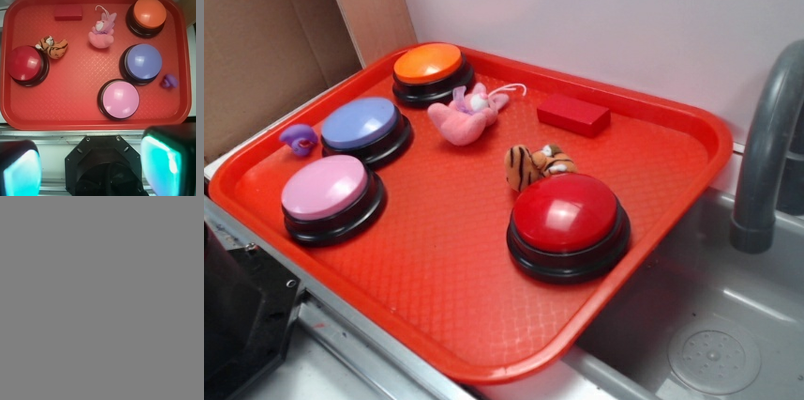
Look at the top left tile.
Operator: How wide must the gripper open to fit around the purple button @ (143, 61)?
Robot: 0.075 meters
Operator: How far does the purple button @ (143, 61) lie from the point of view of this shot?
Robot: 0.263 meters
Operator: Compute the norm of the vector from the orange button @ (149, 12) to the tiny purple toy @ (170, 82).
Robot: 0.150 meters
